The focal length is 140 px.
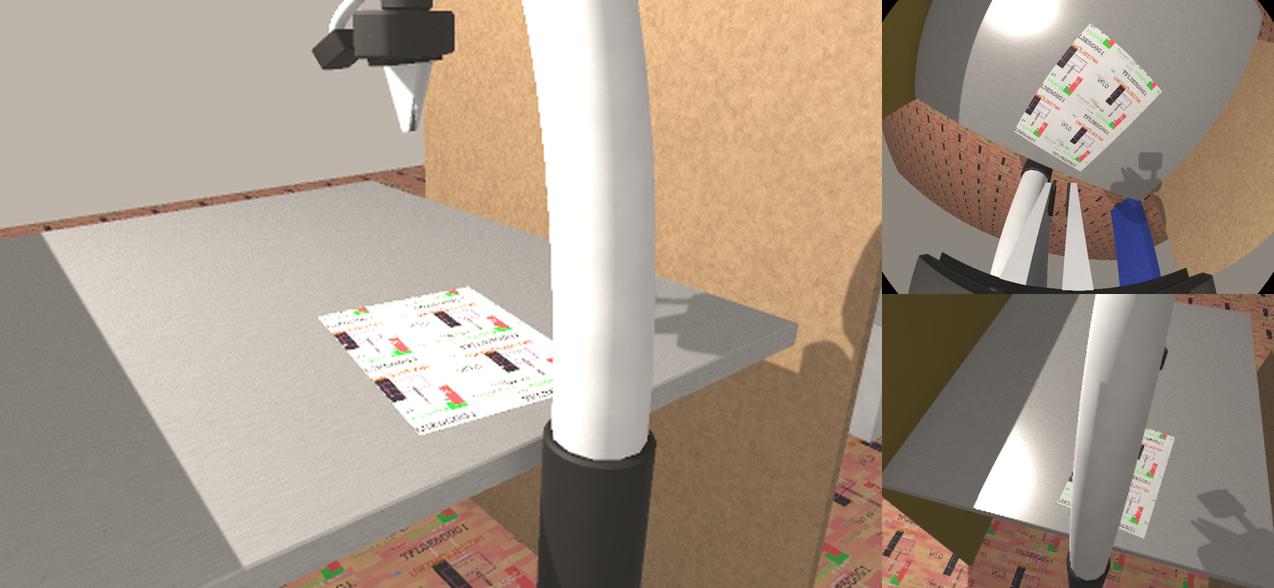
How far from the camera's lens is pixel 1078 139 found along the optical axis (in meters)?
0.346

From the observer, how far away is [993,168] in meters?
1.558

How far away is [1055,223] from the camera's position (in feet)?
7.413

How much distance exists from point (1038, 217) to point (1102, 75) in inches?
10.81

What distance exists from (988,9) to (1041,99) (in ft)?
0.843

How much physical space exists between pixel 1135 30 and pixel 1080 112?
0.712ft

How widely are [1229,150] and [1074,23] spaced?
62.0 cm

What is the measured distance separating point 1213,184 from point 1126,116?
16.90 inches

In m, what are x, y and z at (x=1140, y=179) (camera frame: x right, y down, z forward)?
(0.198, 0.102, 0.423)

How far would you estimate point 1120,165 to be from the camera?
39.1 cm

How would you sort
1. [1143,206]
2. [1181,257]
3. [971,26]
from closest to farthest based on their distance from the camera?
1. [971,26]
2. [1181,257]
3. [1143,206]

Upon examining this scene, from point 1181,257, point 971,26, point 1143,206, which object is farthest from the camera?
point 1143,206

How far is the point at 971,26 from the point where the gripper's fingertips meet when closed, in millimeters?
386

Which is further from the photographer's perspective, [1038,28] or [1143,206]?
[1143,206]

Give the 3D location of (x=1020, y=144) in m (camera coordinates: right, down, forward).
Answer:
(-0.151, -0.006, 0.355)

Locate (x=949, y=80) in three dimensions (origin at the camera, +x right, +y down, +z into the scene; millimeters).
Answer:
(-338, -175, 245)

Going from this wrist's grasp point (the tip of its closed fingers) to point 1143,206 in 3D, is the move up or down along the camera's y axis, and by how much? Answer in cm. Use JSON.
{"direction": "down", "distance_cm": 89.9}

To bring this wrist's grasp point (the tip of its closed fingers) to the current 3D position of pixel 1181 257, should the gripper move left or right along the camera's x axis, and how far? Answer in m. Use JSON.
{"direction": "right", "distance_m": 0.381}

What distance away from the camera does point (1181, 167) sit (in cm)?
51.4

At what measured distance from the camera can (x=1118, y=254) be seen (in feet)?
4.552

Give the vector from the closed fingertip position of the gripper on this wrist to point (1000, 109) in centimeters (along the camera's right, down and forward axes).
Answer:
(-17.4, -11.4, 20.8)

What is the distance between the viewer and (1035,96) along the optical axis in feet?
0.939

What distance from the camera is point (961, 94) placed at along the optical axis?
0.270 m

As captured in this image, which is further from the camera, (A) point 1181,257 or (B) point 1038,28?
(A) point 1181,257

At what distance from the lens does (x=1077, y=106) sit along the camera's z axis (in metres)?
0.300

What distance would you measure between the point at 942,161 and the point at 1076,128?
8.057 feet

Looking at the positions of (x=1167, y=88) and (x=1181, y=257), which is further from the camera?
(x=1181, y=257)
